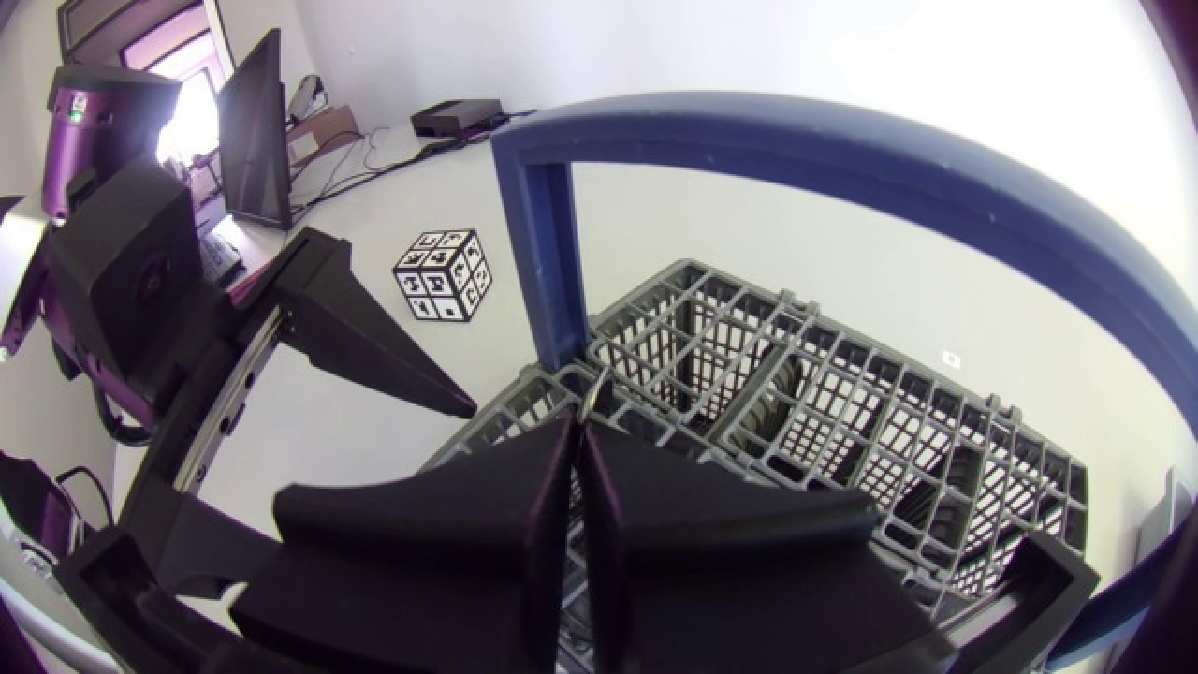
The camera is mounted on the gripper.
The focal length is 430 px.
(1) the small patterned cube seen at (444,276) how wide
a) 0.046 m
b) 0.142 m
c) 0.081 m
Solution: c
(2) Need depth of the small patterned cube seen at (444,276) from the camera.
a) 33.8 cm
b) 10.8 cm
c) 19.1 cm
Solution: a
